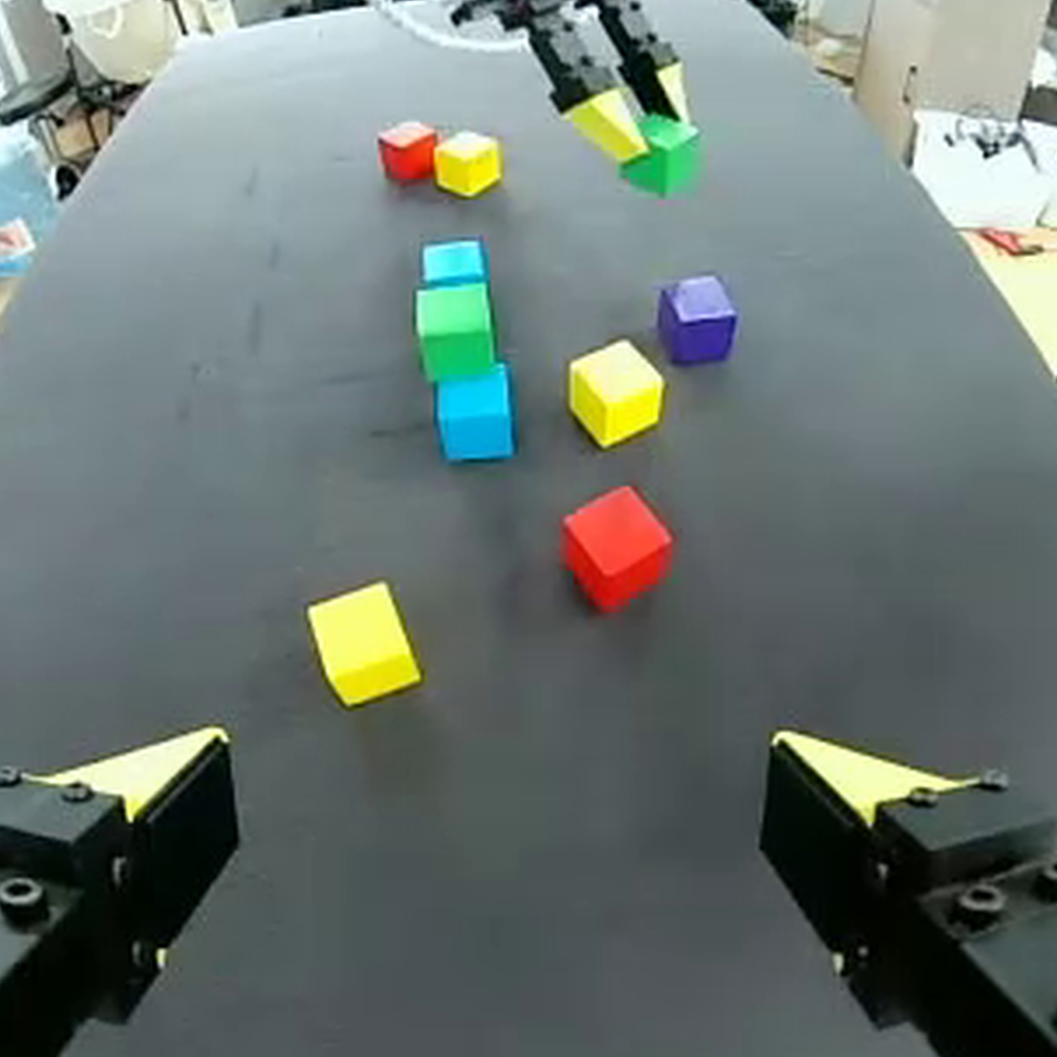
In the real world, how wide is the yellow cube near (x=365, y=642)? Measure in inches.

1.3 in.

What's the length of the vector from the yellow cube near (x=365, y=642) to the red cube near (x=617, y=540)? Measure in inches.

3.9 in.

